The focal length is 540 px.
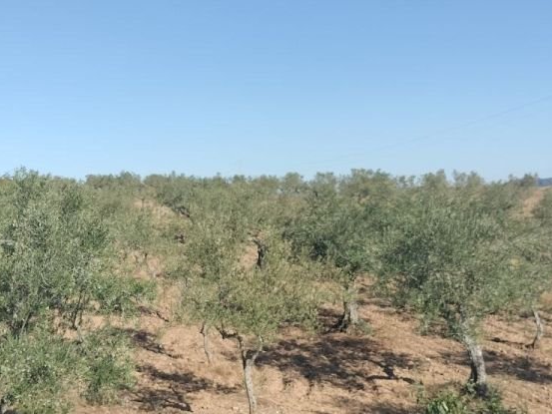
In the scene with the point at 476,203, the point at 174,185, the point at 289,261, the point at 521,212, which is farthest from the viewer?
the point at 174,185

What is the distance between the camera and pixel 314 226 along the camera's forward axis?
26544mm

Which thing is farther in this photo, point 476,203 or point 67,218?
point 476,203

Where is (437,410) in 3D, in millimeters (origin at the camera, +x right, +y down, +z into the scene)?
(4435, 5602, 15168)

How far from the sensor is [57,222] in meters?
14.8

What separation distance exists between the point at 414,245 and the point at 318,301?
3.80 m

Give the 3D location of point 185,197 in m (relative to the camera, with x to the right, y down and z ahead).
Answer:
(-9.15, -1.00, 54.37)

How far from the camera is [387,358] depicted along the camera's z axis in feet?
79.7

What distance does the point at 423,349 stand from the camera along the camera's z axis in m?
25.4

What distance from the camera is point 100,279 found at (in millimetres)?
13685

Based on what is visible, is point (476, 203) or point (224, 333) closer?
point (224, 333)

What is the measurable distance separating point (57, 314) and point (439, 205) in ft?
51.5

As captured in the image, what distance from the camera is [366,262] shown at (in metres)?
22.4

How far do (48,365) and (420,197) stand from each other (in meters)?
20.3

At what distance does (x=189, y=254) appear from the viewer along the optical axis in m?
18.6

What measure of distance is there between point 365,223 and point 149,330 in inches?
477

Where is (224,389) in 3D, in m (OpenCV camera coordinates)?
(-2.00, 7.02, 20.84)

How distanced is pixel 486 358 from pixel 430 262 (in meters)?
8.32

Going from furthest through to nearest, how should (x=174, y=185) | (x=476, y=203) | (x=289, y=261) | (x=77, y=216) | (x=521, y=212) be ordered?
(x=174, y=185) > (x=521, y=212) > (x=476, y=203) > (x=289, y=261) > (x=77, y=216)

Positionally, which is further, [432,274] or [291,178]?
[291,178]

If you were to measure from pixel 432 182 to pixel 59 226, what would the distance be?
63888 mm

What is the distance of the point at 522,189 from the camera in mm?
75913

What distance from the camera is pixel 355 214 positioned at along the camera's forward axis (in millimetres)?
26962
